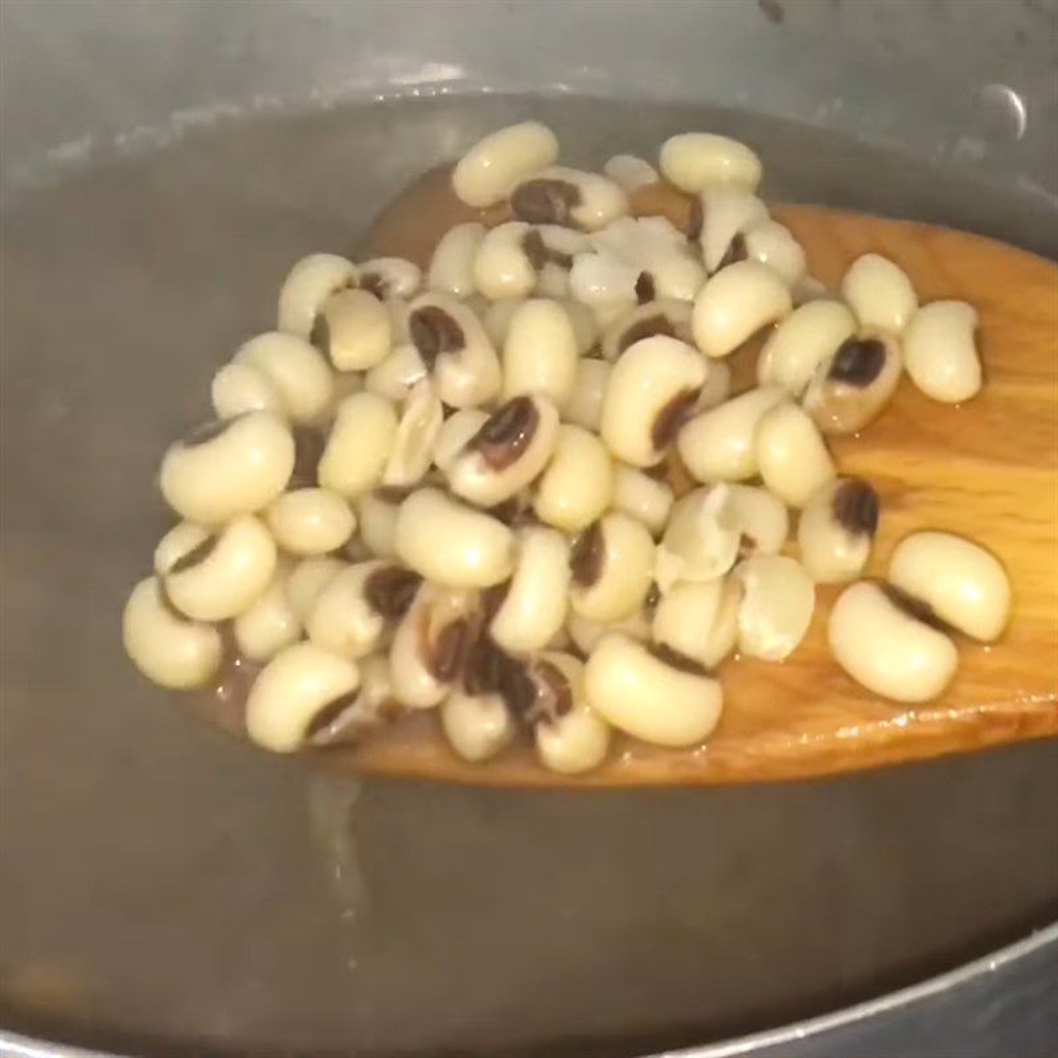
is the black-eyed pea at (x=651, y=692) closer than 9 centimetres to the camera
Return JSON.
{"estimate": false}

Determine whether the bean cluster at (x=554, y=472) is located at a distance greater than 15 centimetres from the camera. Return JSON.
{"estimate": true}

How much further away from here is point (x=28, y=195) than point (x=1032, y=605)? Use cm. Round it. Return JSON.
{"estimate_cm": 6}

